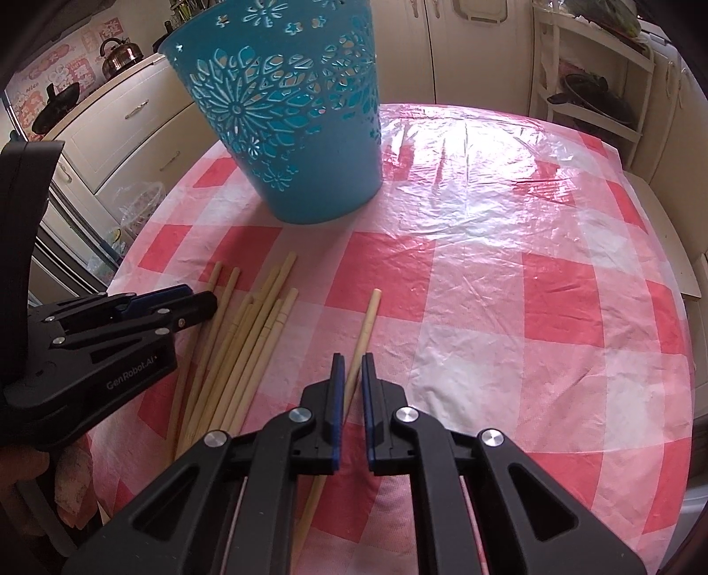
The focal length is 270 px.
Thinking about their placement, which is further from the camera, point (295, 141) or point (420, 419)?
point (295, 141)

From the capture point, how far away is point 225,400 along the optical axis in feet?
0.43

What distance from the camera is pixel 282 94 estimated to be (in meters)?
0.10

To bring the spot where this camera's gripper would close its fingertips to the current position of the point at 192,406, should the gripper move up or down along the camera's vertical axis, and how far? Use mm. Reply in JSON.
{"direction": "down", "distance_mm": 29}

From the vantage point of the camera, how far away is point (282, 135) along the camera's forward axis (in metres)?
0.12

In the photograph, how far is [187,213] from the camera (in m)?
0.24

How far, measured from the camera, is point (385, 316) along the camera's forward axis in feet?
0.46

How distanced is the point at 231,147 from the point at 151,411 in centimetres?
18.0

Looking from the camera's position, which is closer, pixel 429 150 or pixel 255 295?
pixel 255 295

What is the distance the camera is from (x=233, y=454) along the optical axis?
0.06 meters

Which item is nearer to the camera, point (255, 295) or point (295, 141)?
point (295, 141)

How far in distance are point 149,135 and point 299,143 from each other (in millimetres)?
1270

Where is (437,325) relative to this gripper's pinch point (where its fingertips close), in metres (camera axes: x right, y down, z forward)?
(0.041, -0.022, 0.003)

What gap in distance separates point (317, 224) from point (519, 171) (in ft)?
0.56

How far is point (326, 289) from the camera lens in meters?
0.16

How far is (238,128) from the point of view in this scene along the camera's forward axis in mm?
118

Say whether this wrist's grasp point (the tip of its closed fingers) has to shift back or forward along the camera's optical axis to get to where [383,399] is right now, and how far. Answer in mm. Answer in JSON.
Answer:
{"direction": "back", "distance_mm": 40}

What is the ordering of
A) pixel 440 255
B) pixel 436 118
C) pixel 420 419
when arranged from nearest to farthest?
pixel 420 419 < pixel 440 255 < pixel 436 118

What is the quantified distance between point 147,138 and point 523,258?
1.38 m

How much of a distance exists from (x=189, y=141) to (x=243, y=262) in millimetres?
1328

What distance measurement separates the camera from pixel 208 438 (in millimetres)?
62

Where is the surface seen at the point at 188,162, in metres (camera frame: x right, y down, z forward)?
(-0.824, -0.664, 1.049)

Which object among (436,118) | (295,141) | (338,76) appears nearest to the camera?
(338,76)

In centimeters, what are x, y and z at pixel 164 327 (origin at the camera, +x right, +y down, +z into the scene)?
(-9.4, 1.5, 11.1)

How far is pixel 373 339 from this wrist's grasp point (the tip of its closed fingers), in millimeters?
19

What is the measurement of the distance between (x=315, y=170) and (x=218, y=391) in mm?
140

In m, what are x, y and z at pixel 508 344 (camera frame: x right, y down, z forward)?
(0.077, 0.024, 0.118)
